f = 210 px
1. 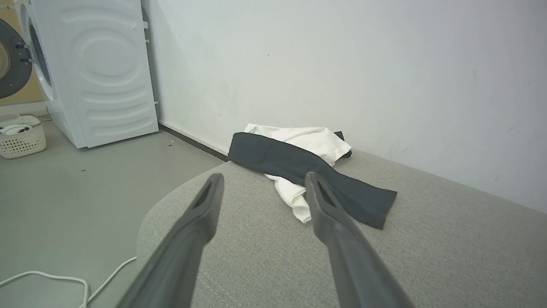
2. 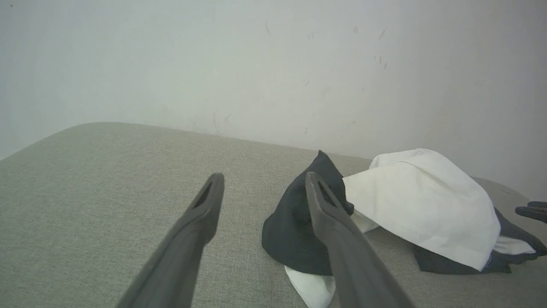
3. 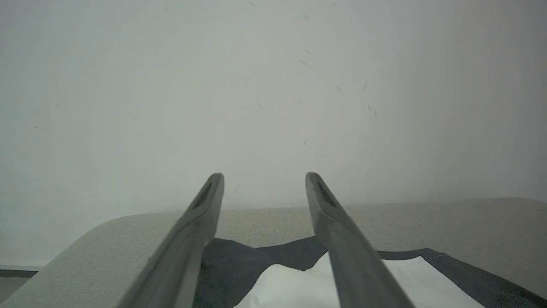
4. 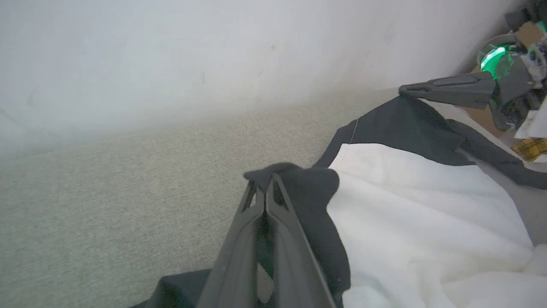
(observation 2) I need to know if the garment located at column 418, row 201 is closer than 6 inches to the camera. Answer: no
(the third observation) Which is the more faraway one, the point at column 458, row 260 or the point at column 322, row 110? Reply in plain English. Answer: It would be the point at column 322, row 110.
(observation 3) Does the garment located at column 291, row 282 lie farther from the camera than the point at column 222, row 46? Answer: no
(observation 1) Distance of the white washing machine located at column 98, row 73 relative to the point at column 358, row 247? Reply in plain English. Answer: Approximately 55.5 inches.
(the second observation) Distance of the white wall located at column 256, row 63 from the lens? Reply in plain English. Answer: Estimated at 20.4 inches.
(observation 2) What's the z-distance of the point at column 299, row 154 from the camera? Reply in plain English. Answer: Estimated at 16.4 inches.
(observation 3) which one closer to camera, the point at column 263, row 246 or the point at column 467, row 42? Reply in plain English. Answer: Pretty sure it's the point at column 263, row 246.
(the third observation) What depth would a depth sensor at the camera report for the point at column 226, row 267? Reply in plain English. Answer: 10.5 inches.
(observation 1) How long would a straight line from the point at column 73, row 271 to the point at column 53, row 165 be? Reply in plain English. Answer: ~31.8 inches
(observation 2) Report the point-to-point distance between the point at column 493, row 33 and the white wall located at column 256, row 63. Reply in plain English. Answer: approx 22.3 inches
